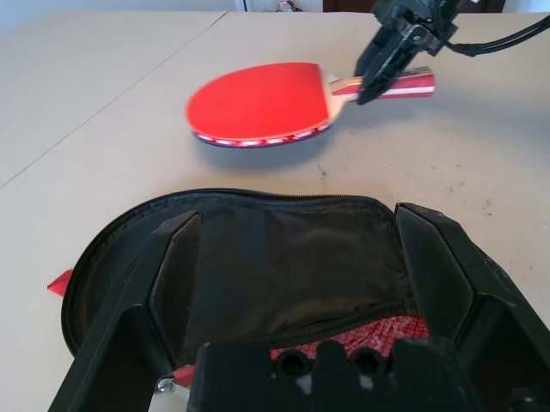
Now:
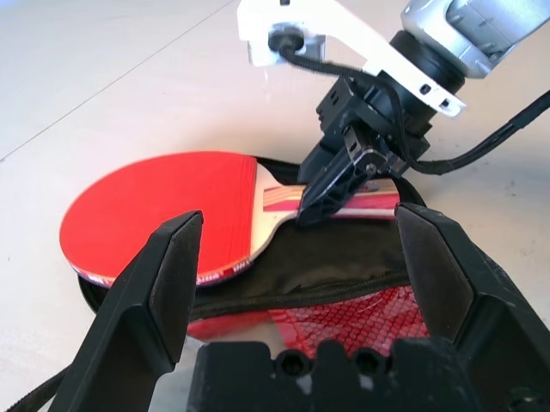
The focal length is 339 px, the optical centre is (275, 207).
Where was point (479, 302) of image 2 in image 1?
on the gripper
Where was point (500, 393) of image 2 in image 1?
on the gripper
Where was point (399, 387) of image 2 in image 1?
on the gripper
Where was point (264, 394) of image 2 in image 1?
on the gripper
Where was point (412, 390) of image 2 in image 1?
on the gripper
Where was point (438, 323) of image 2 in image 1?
on the gripper
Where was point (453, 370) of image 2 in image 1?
on the gripper
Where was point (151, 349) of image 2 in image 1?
on the gripper
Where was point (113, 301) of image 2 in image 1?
on the gripper
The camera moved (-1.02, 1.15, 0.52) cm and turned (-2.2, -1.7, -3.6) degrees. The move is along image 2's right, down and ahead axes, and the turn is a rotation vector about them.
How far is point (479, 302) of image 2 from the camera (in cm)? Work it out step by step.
Same point in image 1: it moves with the camera, so can't triangulate
Depth ~ 7.8 cm
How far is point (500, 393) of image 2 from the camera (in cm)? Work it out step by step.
Same point in image 1: it moves with the camera, so can't triangulate
Depth ~ 7.2 cm
